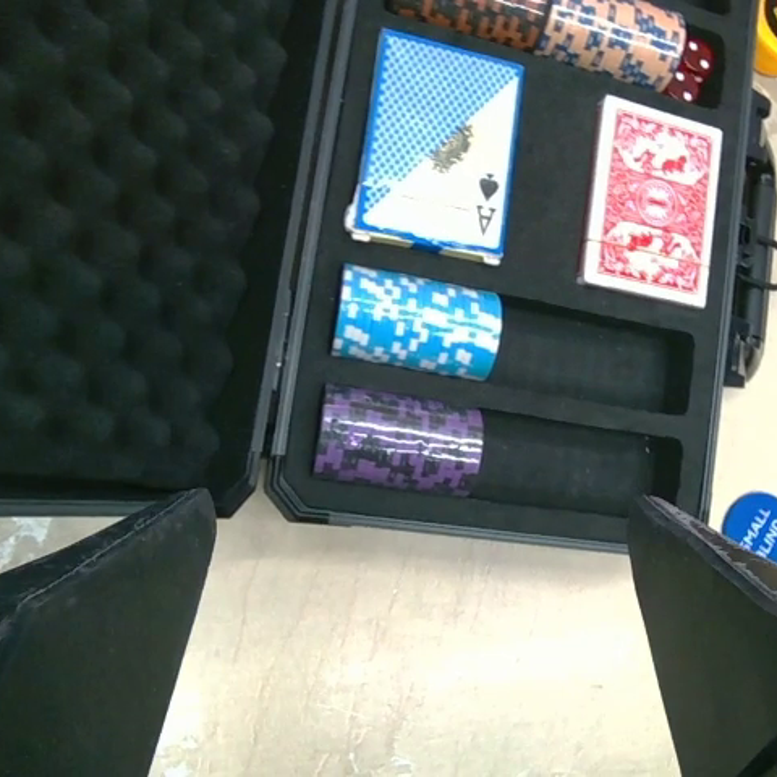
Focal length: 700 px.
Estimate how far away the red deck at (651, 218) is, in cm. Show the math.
True size ≈ 9.1 cm
Opposite edges: (642, 295), (665, 111)
Size in pixels = √((665 − 642)² + (295 − 111)²) = 185 px
Distance from the camera = focal length × true size / size in pixels = 700 × 9.1 / 185 = 34.4 cm
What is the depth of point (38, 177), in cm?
21.8
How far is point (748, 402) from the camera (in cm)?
41.2
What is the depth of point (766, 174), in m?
0.40
